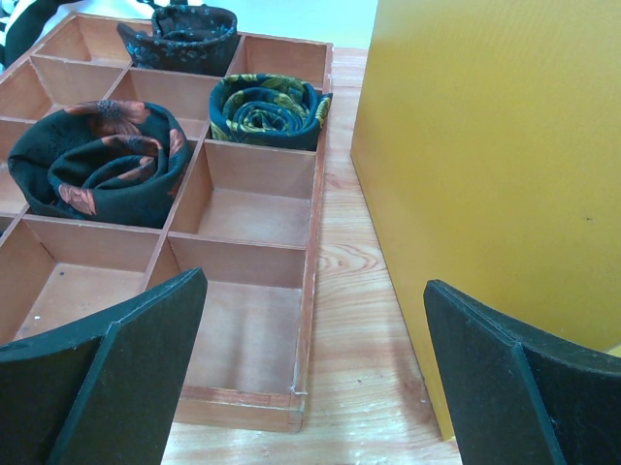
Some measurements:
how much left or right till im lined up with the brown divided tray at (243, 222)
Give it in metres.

left by 0.057

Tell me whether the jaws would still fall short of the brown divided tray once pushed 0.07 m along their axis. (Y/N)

Y

